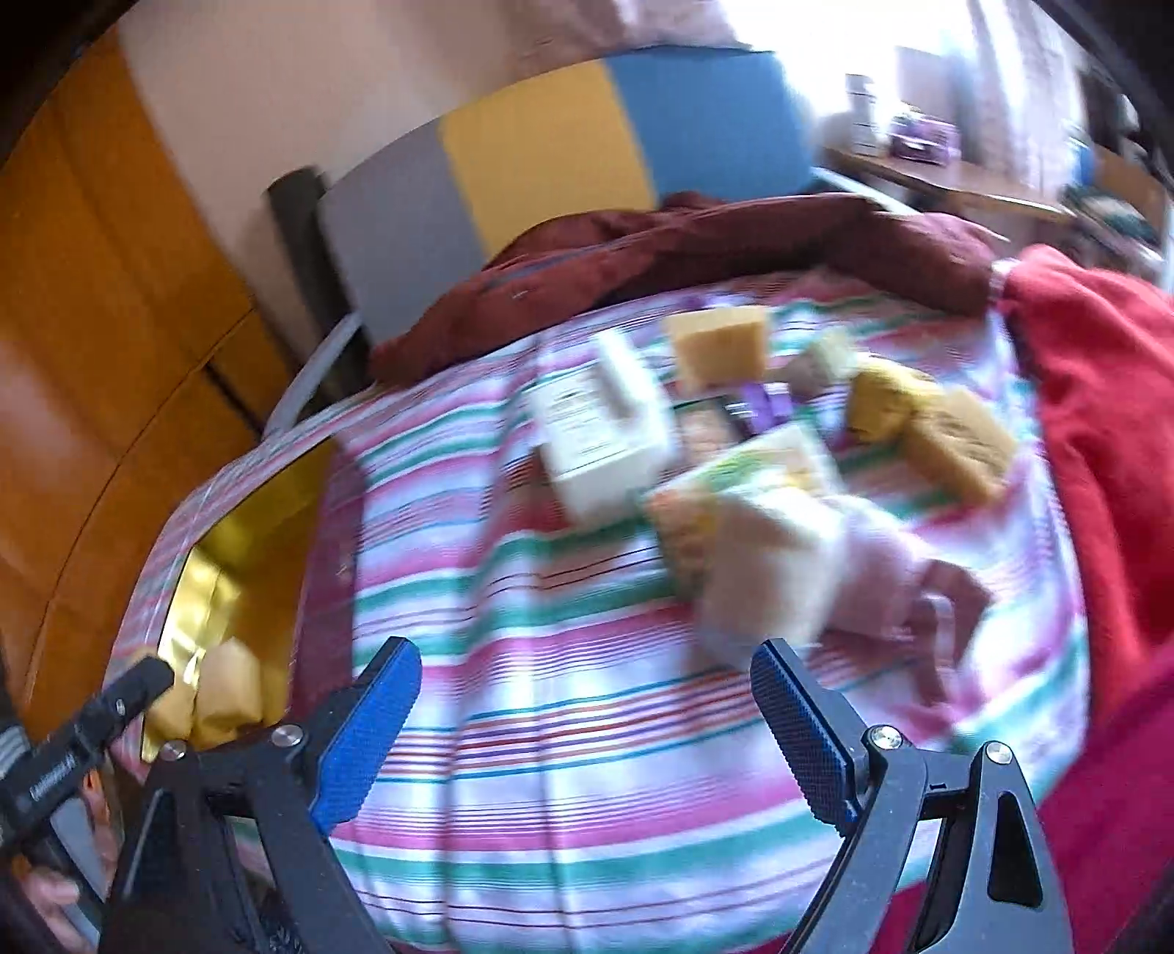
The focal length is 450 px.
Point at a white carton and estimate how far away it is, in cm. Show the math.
Location: (602, 441)
Opposite edges: (543, 460), (668, 397)
Size in pixels = √((668 − 543)² + (460 − 397)²) = 140 px
True size ≈ 7.7 cm
Depth = focal length × true size / size in pixels = 450 × 7.7 / 140 = 24.8 cm
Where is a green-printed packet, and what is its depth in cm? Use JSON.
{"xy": [742, 470], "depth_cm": 21.2}
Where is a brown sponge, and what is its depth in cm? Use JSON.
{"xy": [962, 441], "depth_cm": 19.0}
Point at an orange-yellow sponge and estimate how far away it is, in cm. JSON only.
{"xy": [723, 346], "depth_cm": 28.1}
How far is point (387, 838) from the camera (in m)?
0.178
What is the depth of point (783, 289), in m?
0.363
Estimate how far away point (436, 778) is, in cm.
19.9
